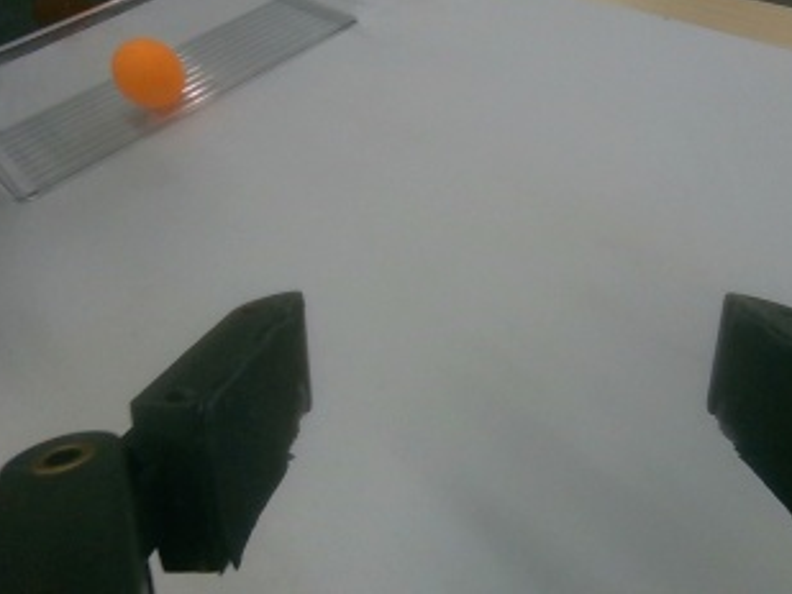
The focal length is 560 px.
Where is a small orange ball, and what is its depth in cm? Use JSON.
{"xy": [147, 65], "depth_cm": 32.9}
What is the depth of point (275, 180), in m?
0.302
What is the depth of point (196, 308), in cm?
24.9
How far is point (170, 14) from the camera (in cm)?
40.3
